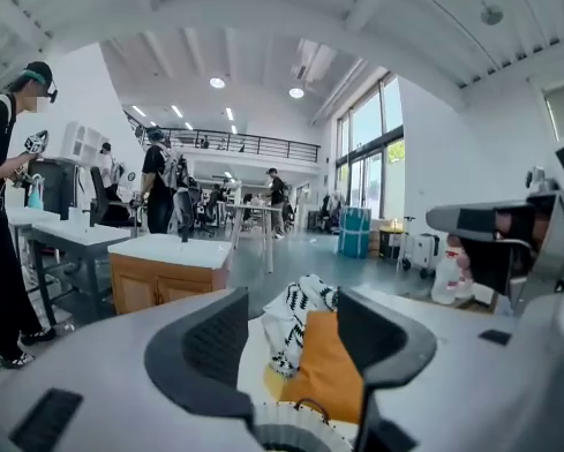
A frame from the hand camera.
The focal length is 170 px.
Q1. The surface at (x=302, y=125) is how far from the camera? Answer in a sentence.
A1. Relative to the camera, the surface at (x=302, y=125) sits at a depth of 633 cm.

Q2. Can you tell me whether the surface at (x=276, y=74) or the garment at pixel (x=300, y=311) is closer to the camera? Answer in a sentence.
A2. Comparing the surface at (x=276, y=74) with the garment at pixel (x=300, y=311), the nearer to the camera is the garment at pixel (x=300, y=311).

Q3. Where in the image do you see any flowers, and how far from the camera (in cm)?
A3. I don't see any flowers in this image.

